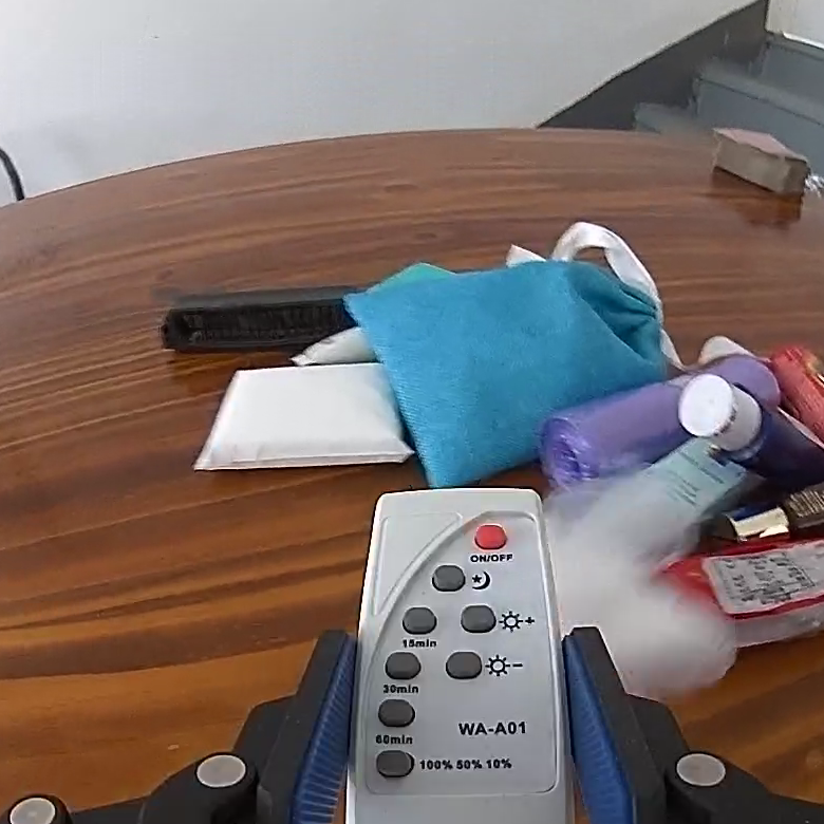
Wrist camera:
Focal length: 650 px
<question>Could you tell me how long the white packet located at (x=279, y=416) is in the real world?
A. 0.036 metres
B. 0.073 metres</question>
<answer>B</answer>
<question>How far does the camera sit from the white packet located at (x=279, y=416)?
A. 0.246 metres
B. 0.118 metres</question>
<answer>A</answer>
